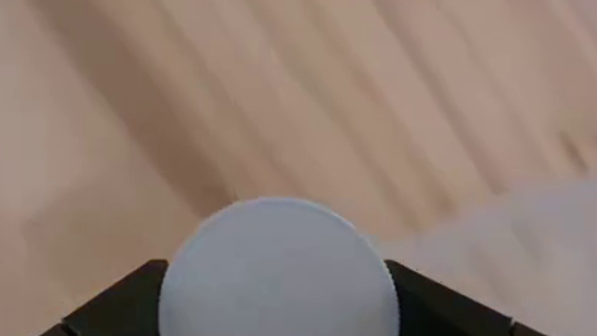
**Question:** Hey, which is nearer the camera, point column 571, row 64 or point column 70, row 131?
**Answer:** point column 70, row 131

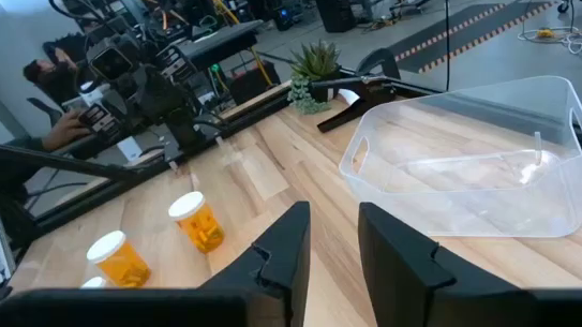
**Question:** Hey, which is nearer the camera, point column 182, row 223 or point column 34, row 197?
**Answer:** point column 182, row 223

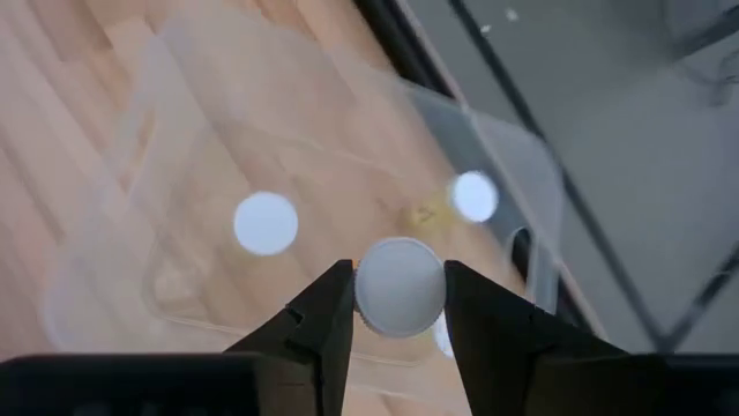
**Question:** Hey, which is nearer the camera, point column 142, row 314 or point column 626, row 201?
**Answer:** point column 142, row 314

